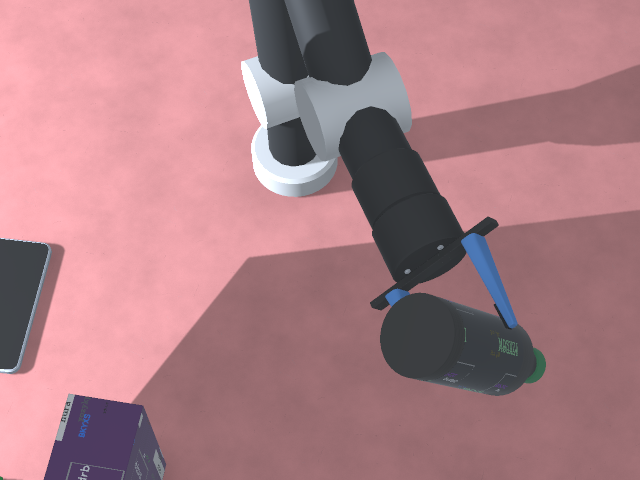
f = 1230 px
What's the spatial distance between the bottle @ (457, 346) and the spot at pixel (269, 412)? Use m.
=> 0.43 m.
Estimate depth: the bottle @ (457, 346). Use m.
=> 0.86 m.
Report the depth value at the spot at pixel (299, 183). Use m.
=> 1.34 m.
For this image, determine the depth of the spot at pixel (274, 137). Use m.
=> 1.31 m.
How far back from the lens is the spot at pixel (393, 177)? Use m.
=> 0.99 m.
